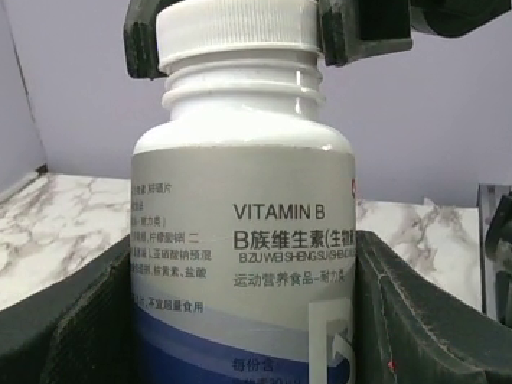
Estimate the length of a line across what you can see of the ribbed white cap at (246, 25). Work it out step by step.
True size ≈ 3.3 cm
Edges: (158, 36), (316, 17)
Apparent size = √((316 - 158)² + (36 - 17)²) = 159 px
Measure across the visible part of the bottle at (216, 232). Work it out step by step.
True size ≈ 4.6 cm
Edges: (131, 232), (354, 232)
Apparent size = 354 - 131 = 223 px
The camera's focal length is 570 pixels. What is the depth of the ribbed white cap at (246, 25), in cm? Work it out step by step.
Depth = focal length · true size / apparent size = 570 · 3.3 / 159 = 11.8 cm
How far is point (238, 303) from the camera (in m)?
0.104
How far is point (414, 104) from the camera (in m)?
0.784
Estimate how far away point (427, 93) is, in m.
0.772
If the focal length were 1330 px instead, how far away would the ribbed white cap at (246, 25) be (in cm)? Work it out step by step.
Depth = focal length · true size / apparent size = 1330 · 3.3 / 159 = 27.6 cm
